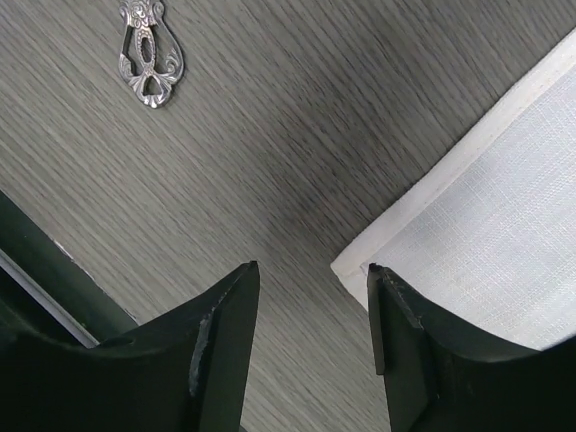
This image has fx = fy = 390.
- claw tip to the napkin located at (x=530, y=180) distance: 9 cm.
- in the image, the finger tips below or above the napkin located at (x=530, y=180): Below.
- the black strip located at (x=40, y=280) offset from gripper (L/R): 13 cm to the left.
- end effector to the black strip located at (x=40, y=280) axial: 2 cm.
